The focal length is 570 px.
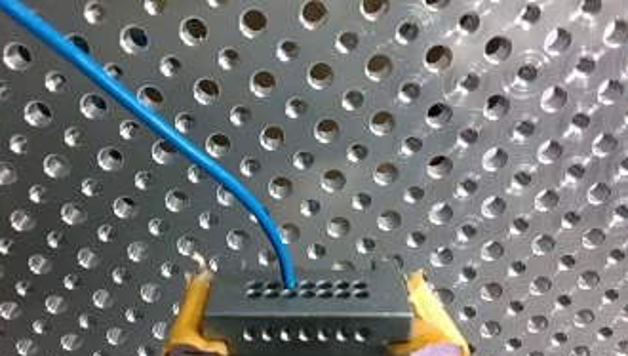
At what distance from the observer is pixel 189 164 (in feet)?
0.69

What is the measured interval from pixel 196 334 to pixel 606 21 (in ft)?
0.56

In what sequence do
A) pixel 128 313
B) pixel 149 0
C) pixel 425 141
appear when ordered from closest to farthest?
pixel 149 0, pixel 425 141, pixel 128 313

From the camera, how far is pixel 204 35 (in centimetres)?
19.6

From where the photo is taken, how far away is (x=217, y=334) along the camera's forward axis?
114 millimetres

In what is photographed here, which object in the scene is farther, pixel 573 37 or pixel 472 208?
pixel 472 208

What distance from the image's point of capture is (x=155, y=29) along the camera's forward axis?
192 mm

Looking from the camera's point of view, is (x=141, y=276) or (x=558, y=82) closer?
(x=558, y=82)

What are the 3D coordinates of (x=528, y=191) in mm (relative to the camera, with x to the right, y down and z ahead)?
(82, 5, 223)

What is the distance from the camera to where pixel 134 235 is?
222mm

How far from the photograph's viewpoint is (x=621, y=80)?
207mm

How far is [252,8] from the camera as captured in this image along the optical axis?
7.51 inches

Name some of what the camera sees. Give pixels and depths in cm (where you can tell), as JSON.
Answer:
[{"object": "connector", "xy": [309, 301], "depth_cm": 11.7}, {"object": "cable", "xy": [126, 103]}, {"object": "table", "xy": [507, 113], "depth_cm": 21.0}]

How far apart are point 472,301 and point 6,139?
0.19m

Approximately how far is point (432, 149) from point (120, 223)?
12.2 cm

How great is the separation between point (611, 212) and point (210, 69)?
16.3cm

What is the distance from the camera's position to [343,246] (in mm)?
229

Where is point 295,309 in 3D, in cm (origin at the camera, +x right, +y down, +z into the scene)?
(-0.4, 2.7, 11.4)
